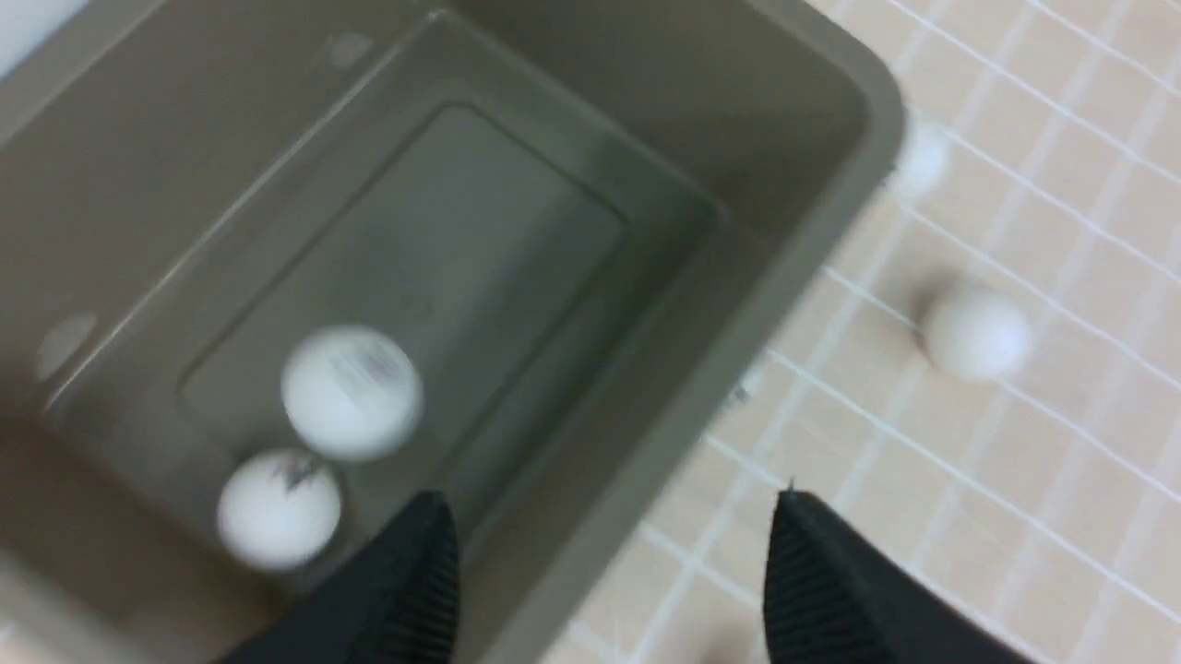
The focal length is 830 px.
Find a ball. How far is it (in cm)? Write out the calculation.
Pixel: (978, 333)
Opposite edges: (959, 377), (994, 291)
Size in the image = sqrt((994 - 959)^2 + (377 - 291)^2) = 93 px
Actual size ≈ 3.8 cm
Depth = focal length * actual size / size in the image = 830 * 3.8 / 93 = 33.9 cm
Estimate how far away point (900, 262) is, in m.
0.380
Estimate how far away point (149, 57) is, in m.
0.259
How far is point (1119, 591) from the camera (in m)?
0.356
